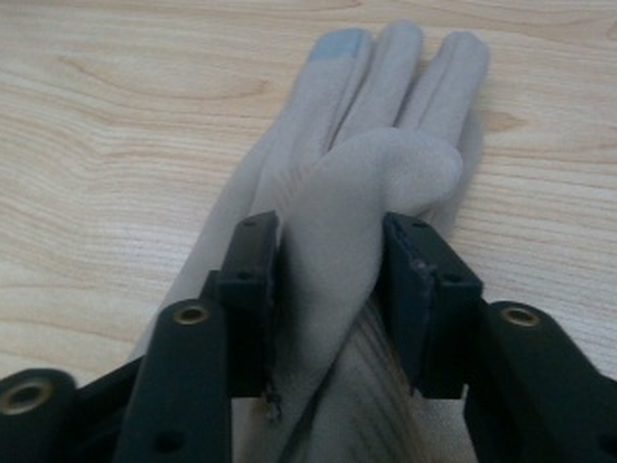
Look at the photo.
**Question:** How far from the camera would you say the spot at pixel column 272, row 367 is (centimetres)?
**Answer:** ~8.1 centimeters.

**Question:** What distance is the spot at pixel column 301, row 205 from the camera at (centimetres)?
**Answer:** ~9.1 centimeters.

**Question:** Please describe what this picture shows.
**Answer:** A pale grey glove lies on a light wood-grain surface, between the two dark jaws of a gripper.

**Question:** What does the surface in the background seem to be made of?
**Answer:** Wood, or a wood-look finish

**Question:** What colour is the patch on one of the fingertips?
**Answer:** Light blue

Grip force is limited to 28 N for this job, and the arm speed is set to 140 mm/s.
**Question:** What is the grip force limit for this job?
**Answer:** 28 N

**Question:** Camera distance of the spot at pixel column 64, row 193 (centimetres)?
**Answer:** ~14.0 centimeters.

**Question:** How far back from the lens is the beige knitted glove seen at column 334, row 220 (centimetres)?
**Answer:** ~8.8 centimeters.

